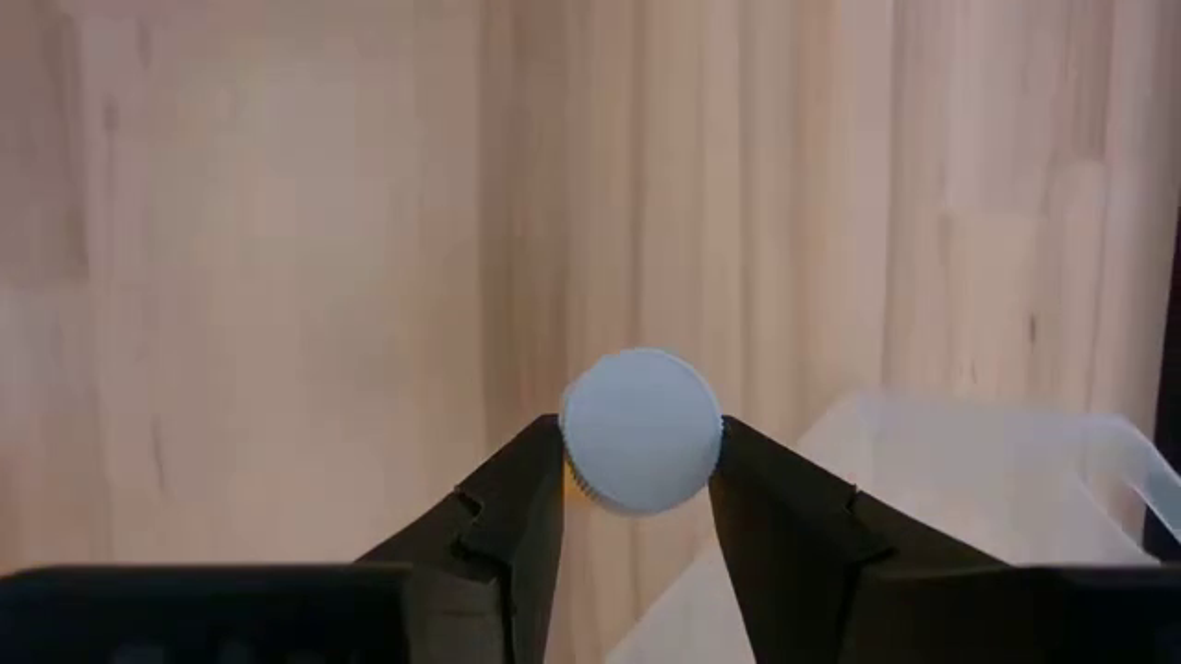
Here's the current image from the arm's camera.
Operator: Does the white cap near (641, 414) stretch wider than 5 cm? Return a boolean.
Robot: False
